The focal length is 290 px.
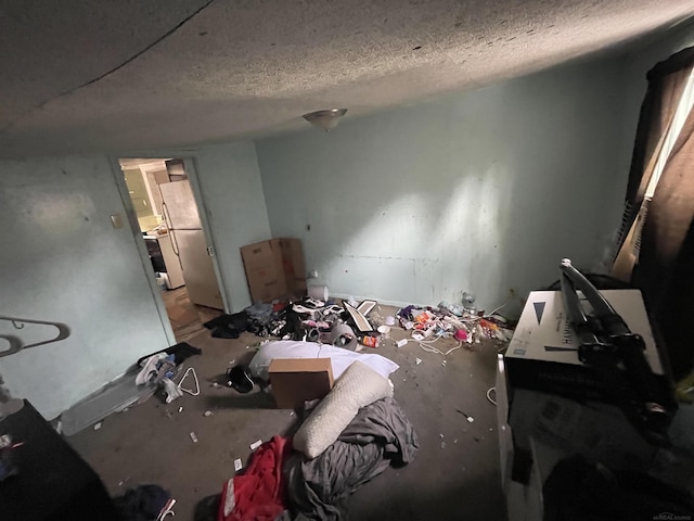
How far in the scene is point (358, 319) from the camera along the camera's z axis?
300 cm

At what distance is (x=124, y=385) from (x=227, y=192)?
2.22m

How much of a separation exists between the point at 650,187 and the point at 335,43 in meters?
1.87

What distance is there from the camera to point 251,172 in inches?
147

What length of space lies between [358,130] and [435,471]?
295cm

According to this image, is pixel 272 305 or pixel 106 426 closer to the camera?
pixel 106 426

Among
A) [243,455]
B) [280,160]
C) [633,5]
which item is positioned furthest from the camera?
[280,160]

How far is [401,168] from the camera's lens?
2.94m

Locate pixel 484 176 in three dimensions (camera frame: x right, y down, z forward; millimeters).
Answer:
(1239, -759, 2592)

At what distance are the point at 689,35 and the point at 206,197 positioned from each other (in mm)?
3796

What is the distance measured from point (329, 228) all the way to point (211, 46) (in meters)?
2.90

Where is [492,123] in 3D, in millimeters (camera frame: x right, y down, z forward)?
(1246, -1172, 2451)

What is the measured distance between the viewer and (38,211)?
7.11 feet

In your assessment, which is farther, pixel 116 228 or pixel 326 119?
pixel 116 228

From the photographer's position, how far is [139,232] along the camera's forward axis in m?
2.72

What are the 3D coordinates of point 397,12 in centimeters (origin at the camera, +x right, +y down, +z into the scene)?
(12, -57, 66)

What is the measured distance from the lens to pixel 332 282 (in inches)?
151

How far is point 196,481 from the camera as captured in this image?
66.1 inches

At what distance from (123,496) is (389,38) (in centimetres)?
248

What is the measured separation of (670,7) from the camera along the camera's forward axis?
1001mm

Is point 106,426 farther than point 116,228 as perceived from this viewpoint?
No

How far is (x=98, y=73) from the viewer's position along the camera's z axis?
726 millimetres

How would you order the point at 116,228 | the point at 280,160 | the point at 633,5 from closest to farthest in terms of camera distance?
the point at 633,5, the point at 116,228, the point at 280,160
